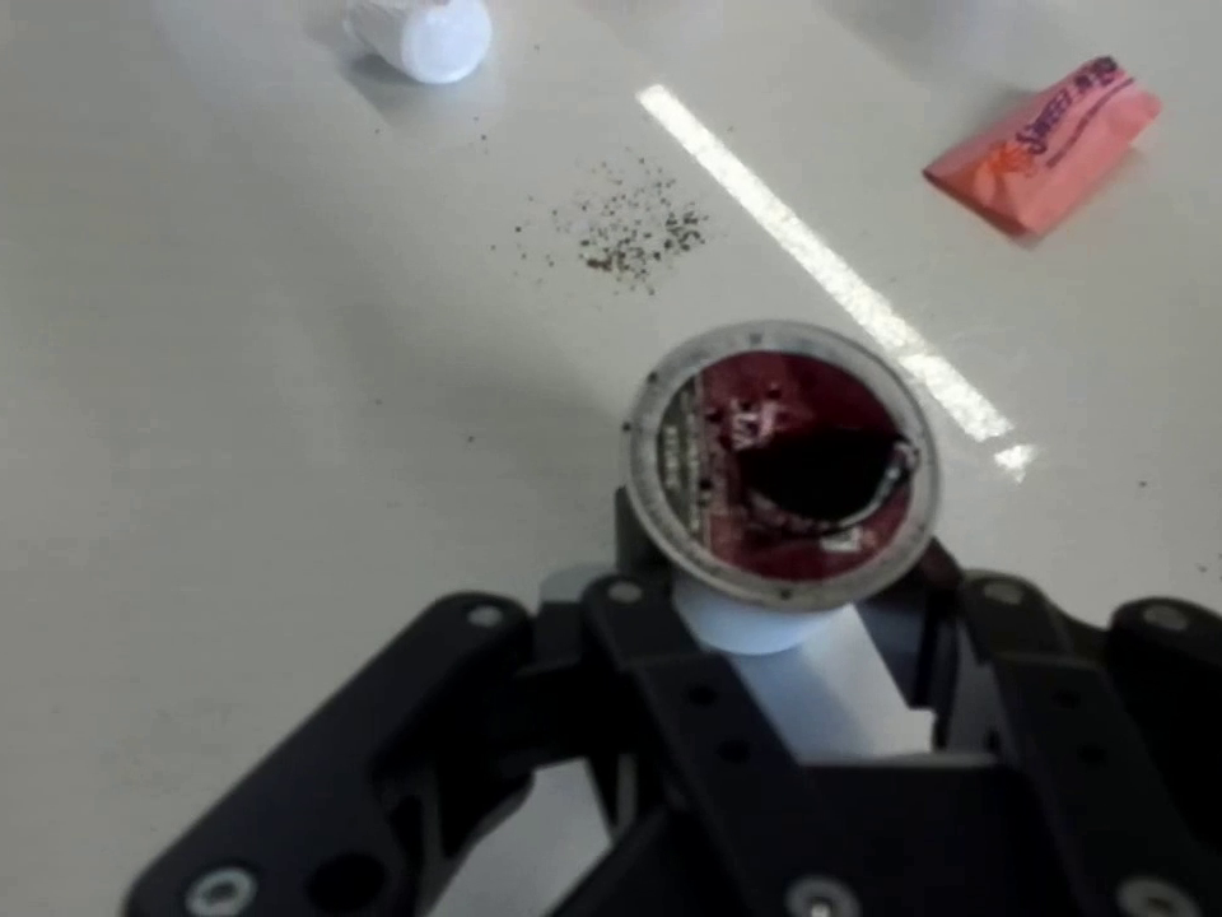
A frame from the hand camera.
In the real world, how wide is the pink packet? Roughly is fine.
3cm
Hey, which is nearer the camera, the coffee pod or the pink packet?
the coffee pod
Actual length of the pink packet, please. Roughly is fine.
5cm
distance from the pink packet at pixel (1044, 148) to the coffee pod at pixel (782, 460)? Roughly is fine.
13cm
